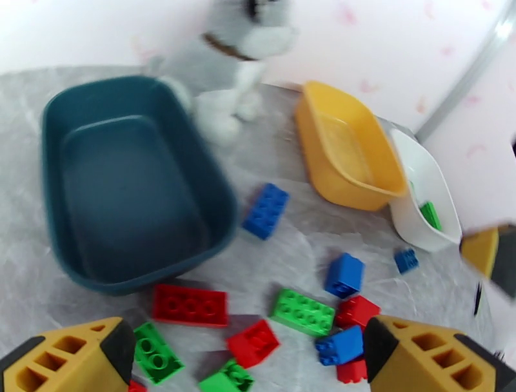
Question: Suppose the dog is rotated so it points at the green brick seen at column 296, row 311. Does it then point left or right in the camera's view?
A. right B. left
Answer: A

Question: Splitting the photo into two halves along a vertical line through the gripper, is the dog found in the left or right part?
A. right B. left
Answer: B

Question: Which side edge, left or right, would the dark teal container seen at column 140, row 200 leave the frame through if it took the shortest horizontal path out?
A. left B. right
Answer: A

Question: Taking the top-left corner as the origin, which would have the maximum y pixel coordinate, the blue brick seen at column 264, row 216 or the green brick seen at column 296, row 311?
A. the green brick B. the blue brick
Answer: A

